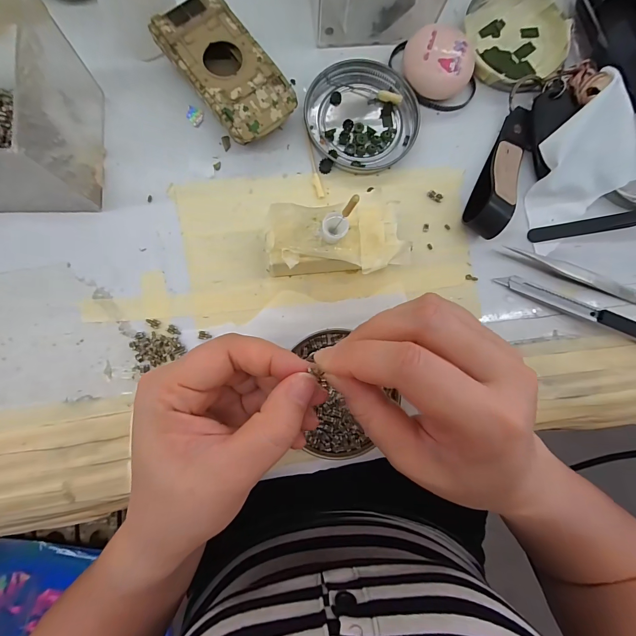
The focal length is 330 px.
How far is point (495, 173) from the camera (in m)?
0.216
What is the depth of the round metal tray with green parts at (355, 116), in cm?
23.5
